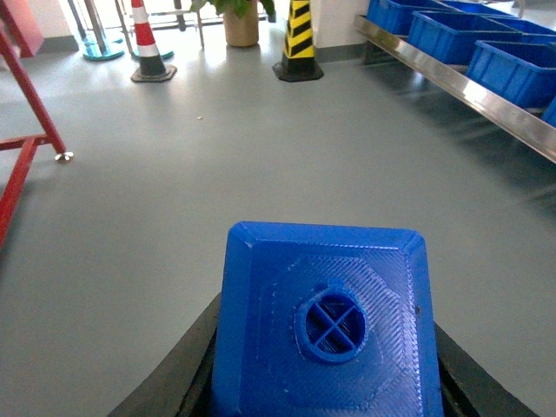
> Give me the depth of point (357, 231).
Around 0.073 m
> From the camera, how far is point (486, 112)?
Around 1.568 m
> What's the distance to point (236, 311) from the camera position?
Around 0.066 m
